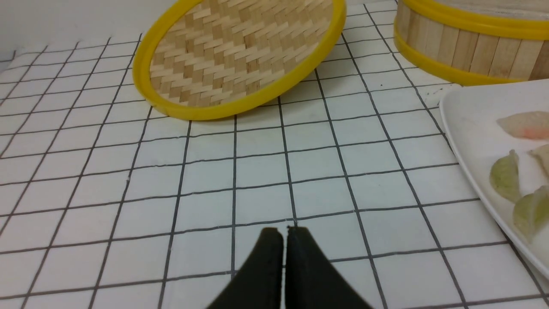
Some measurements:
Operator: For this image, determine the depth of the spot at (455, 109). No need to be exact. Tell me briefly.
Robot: Around 36 cm.
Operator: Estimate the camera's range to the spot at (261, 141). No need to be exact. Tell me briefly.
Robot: Around 38 cm.
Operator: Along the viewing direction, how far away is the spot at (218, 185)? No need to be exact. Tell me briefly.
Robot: Estimated at 34 cm.
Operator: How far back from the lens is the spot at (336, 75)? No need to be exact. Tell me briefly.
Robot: About 45 cm from the camera.
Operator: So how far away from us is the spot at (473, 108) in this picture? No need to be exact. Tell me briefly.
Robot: 36 cm, roughly.
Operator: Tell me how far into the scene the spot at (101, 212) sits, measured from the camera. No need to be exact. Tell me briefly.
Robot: Looks like 32 cm.
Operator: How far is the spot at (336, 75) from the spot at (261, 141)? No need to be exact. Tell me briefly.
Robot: Approximately 14 cm.
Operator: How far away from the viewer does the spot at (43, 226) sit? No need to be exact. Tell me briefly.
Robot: Close to 32 cm.
